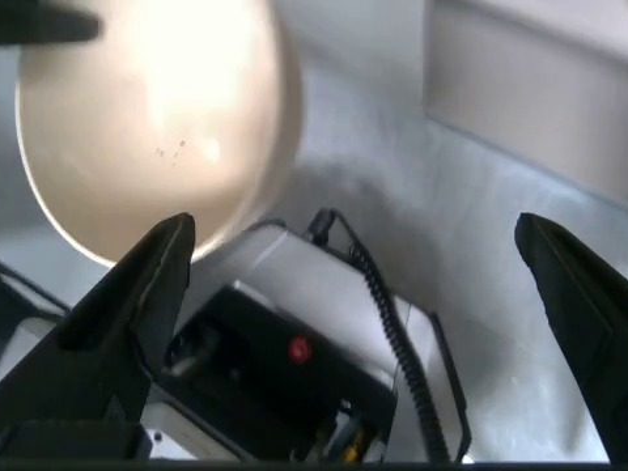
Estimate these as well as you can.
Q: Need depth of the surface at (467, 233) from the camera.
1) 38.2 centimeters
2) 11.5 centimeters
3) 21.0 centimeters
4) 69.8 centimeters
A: 4
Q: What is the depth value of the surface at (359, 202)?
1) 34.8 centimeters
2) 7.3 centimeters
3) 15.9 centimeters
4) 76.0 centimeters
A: 4
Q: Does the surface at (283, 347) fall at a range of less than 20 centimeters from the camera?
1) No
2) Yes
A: 1
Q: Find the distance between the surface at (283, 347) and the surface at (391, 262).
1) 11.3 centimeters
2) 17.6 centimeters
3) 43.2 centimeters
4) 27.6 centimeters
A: 4
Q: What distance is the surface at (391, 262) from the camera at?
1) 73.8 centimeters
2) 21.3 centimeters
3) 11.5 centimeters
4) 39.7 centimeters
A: 1
